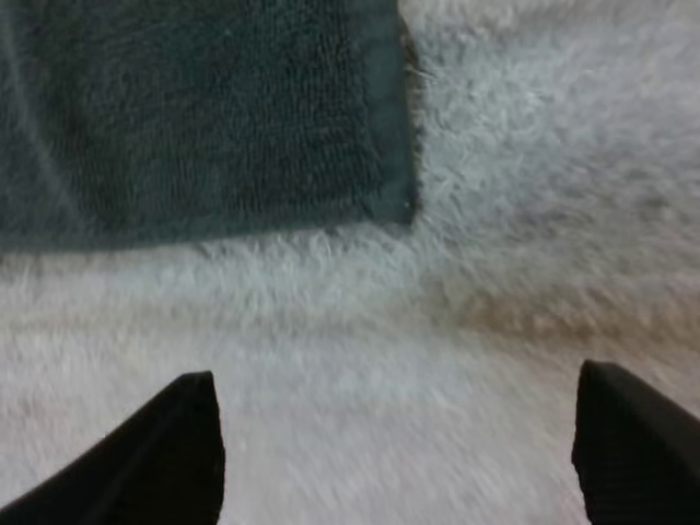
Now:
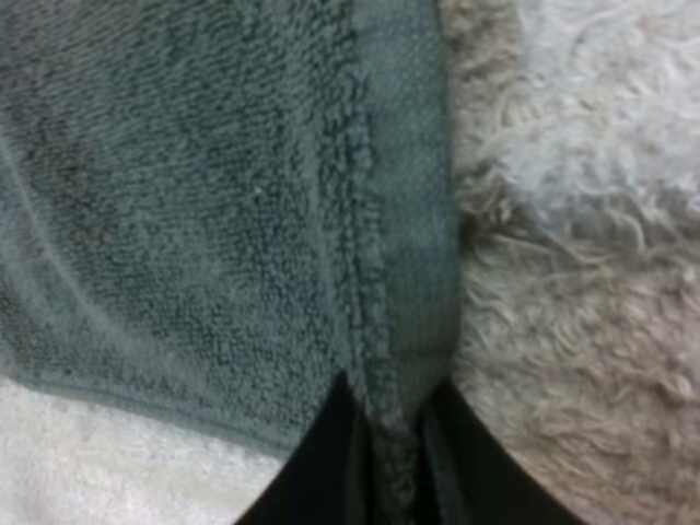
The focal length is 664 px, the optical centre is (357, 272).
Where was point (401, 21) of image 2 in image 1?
out of view
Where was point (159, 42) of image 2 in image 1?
out of view
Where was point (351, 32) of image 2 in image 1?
out of view
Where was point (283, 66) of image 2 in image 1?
out of view
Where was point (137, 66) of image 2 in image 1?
out of view
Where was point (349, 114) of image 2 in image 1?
out of view
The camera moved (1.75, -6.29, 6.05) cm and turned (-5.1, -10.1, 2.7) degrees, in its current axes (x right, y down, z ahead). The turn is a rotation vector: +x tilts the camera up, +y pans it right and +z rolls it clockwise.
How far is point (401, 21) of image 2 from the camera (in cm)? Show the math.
In image 1: out of view, so can't triangulate
Depth by eye: about 9.5 cm
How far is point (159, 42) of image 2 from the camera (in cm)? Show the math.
In image 1: out of view, so can't triangulate
Depth by eye: about 13.2 cm
